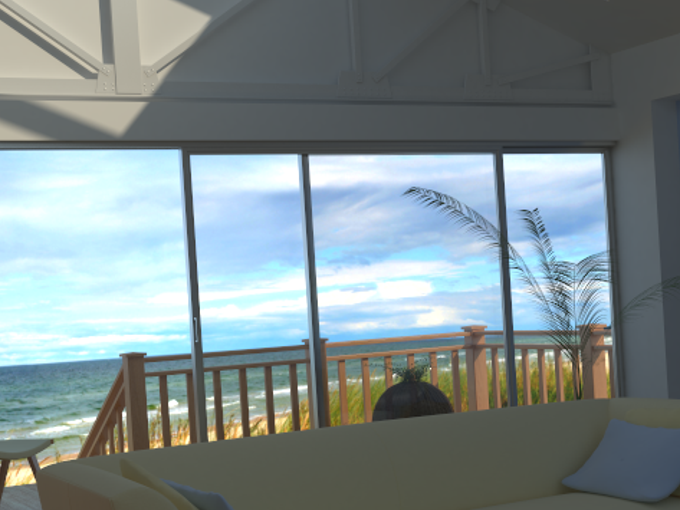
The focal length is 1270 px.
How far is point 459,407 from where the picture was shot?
7.54m

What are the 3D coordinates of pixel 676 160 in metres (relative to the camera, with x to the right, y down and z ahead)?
(2.08, -0.58, 7.93)

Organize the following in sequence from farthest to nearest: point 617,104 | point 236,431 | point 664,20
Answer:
point 617,104
point 664,20
point 236,431

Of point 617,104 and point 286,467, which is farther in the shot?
point 617,104

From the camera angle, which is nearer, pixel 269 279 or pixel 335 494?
pixel 335 494

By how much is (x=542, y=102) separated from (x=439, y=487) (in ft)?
12.7

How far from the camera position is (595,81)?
8.11 metres

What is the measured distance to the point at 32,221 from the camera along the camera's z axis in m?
13.0

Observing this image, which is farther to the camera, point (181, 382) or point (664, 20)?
point (181, 382)

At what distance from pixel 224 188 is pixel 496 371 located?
80.1 inches

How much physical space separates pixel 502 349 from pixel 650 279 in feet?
3.44

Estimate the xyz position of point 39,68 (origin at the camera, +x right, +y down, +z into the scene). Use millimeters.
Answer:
(-1530, -949, 6533)

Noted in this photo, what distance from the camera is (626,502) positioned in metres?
4.35

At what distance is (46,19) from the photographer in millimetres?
6565

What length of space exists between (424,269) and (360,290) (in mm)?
451

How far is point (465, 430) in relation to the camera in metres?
4.72

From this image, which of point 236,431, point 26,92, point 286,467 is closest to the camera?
point 286,467

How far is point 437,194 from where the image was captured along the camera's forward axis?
7556mm

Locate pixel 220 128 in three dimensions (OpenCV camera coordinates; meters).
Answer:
(-0.64, -0.68, 6.86)

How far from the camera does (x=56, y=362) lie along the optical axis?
13009mm

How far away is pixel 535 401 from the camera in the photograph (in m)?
7.86

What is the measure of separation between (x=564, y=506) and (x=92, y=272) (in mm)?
9466

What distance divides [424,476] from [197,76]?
3.16m
